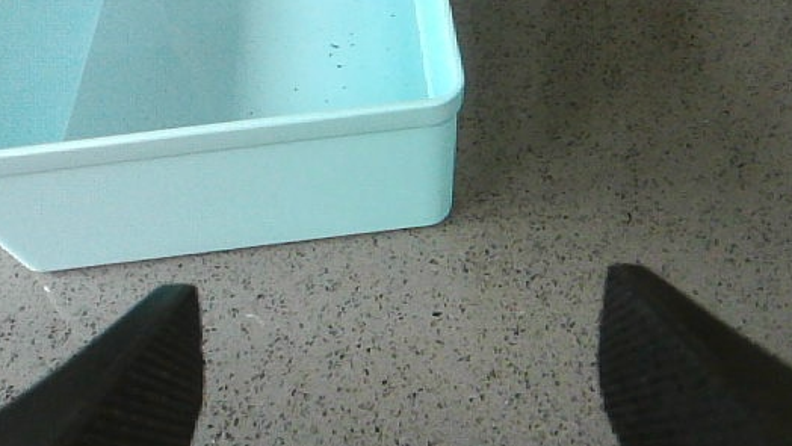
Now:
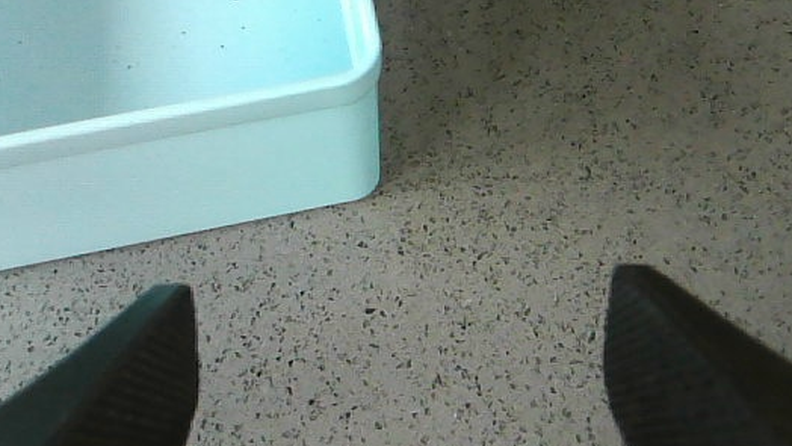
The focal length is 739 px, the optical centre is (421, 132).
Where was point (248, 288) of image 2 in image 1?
[336, 288]
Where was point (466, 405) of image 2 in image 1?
[515, 395]
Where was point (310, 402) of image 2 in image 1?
[383, 382]
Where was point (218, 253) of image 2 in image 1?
[313, 260]
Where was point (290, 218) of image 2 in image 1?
[374, 236]
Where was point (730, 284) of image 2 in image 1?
[751, 315]
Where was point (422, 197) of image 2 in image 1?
[485, 227]
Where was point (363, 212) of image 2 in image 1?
[435, 236]
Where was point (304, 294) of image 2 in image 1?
[382, 296]
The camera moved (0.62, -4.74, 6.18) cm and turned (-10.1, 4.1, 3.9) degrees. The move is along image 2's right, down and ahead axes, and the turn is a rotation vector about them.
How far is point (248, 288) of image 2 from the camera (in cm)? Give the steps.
In image 1: (336, 288)
Lens distortion: small
Corrected for the turn = (336, 288) rotated by (10.1, -4.1, -3.9) degrees = (291, 164)
Shift in y = 164 - 288 = -124 px
Pixels from centre = 164 - 132 = 32 px
Depth = (focal length * move down - pixels from centre * move ahead) / shift = (739 * (-4.74) - 32 * 6.18) / (-124) = (-3502.86 - 197.76) / (-124) = -3700.62 / (-124) = 29.8 cm
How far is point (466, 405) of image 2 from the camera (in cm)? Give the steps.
In image 1: (515, 395)
Lens distortion: small
Corrected for the turn = (515, 395) rotated by (10.1, -4.1, -3.9) degrees = (471, 250)
Shift in y = 250 - 405 = -155 px
Pixels from centre = 250 - 132 = 118 px
Depth = (focal length * move down - pixels from centre * move ahead) / shift = (739 * (-4.74) - 118 * 6.18) / (-155) = (-3502.86 - 729.24) / (-155) = -4232.1 / (-155) = 27.3 cm
